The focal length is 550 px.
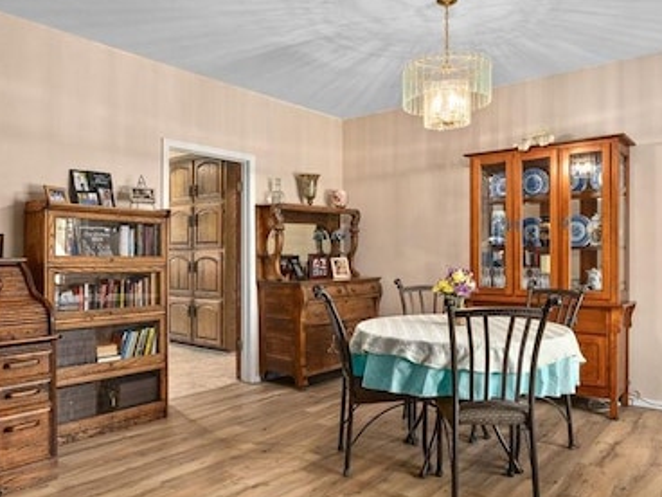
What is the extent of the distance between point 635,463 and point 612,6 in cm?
265

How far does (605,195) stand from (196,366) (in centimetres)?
423

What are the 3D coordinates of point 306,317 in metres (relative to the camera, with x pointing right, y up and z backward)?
(-0.20, -0.61, -4.78)

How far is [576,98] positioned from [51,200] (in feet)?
12.8

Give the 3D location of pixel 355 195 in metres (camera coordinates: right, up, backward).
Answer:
(0.28, 0.55, -5.89)

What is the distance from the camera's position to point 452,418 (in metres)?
2.37

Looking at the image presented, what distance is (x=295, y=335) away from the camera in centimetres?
477

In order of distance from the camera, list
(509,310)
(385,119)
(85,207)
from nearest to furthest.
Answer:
1. (509,310)
2. (85,207)
3. (385,119)

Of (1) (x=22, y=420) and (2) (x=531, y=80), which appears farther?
(2) (x=531, y=80)

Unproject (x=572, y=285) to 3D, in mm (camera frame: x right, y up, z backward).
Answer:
(1821, -279, -4018)

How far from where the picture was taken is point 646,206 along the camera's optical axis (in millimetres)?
4020

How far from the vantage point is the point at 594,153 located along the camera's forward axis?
393 centimetres

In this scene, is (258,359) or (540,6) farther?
(258,359)

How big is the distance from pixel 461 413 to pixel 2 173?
10.2ft

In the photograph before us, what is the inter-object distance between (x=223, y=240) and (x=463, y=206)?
2.93 metres

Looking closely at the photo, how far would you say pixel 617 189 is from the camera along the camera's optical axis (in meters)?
3.82

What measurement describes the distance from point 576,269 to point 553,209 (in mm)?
480

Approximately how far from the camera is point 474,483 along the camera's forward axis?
2.69 meters

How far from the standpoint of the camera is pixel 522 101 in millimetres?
4689

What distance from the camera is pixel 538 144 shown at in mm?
4172

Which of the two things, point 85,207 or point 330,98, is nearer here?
point 85,207

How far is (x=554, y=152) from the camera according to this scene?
407 centimetres

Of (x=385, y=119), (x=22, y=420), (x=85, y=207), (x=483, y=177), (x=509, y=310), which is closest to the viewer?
(x=509, y=310)
